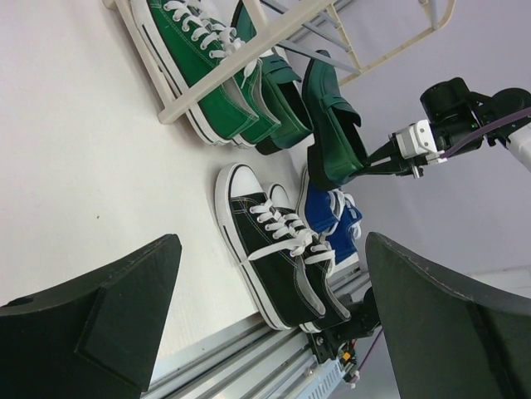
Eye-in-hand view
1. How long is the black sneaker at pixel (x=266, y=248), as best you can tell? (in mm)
247 mm.
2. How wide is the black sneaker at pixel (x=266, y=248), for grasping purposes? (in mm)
89 mm.
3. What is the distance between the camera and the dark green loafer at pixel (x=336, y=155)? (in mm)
588 mm.
